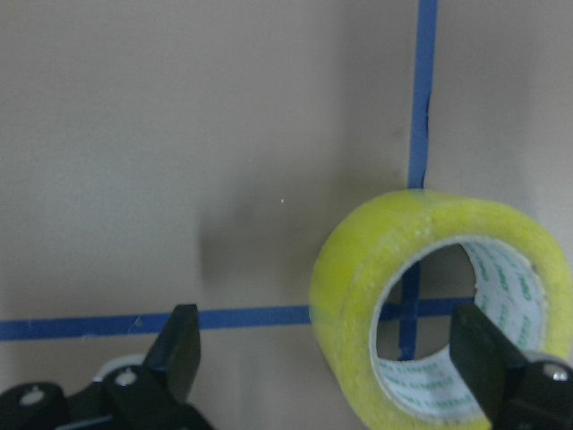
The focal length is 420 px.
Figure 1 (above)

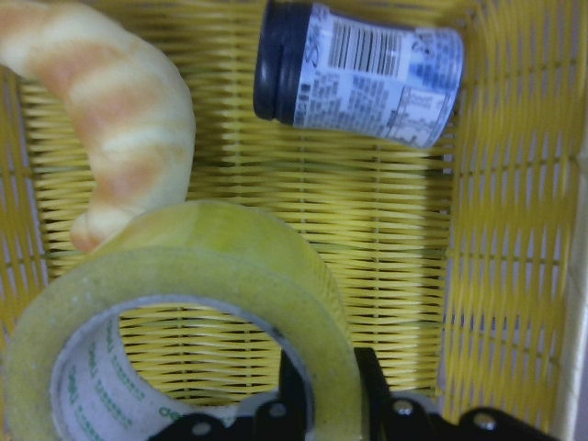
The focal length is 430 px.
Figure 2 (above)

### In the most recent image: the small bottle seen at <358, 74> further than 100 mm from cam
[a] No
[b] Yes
b

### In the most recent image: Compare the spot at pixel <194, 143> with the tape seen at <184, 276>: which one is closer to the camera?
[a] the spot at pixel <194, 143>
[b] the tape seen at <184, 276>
b

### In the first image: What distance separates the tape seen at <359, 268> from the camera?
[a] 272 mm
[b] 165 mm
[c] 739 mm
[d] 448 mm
b

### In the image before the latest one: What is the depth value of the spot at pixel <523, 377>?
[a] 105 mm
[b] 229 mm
a

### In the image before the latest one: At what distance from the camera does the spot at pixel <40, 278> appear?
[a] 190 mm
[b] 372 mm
a

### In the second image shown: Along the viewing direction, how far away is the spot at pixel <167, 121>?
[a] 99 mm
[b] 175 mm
b

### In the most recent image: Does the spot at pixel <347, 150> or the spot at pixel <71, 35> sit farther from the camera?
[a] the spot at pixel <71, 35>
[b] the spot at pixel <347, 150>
b

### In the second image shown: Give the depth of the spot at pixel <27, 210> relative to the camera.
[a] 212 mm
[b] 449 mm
a

